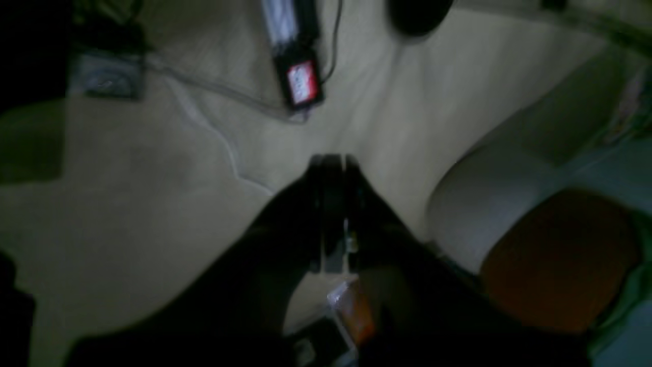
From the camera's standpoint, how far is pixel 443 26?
0.251 meters
